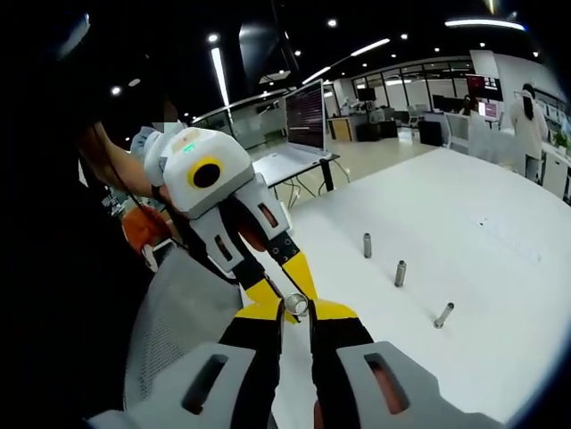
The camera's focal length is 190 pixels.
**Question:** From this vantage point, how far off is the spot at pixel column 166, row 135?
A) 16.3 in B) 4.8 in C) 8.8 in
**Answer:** B)

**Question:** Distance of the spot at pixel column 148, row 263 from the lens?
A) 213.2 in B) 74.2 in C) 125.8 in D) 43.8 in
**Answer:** D)

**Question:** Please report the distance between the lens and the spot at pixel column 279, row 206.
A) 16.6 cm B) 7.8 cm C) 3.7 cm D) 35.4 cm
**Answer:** A)

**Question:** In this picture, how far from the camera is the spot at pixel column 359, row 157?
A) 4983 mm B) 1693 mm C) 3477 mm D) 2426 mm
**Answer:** C)

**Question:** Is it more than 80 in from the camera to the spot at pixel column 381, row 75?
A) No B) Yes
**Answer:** B)

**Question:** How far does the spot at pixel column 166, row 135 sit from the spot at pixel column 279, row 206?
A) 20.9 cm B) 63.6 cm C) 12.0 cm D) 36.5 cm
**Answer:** C)

